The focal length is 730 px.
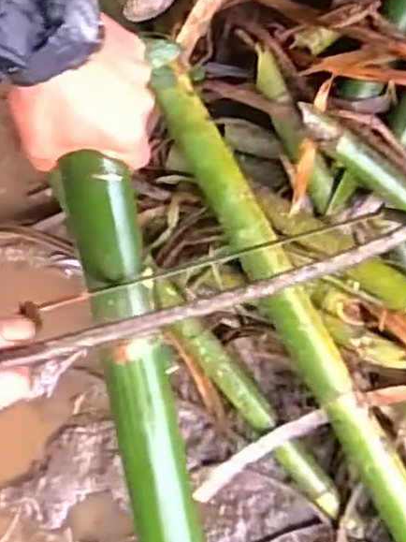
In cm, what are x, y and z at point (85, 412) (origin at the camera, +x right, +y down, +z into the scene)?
(-17.4, 20.6, 107.8)

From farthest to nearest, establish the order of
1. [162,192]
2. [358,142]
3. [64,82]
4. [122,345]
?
[162,192] → [358,142] → [122,345] → [64,82]

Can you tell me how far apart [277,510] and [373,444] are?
19.7 centimetres

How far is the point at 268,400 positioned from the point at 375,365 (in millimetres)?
160

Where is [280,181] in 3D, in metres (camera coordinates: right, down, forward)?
(0.108, -0.128, 1.036)

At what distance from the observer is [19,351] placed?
39.6 centimetres

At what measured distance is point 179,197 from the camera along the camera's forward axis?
41.30 inches

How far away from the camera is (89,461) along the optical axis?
1073 mm

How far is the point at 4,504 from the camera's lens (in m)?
1.074

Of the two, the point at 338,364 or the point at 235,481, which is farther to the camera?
the point at 235,481

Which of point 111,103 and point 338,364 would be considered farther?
point 338,364

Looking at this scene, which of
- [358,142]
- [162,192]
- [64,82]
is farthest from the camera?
[162,192]

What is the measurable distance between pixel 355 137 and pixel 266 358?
33.3 cm

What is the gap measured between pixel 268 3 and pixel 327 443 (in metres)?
0.613

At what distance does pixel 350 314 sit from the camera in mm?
1000

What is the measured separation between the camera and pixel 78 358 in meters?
1.073

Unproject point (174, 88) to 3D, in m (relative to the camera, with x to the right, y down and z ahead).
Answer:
(-0.037, -0.240, 0.939)

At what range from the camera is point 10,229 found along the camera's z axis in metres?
1.064

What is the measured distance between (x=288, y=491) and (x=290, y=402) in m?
0.121

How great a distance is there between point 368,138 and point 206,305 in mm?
590

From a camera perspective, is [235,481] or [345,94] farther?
[235,481]

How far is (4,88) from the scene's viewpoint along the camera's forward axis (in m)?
1.119

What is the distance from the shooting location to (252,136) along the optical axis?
3.353ft
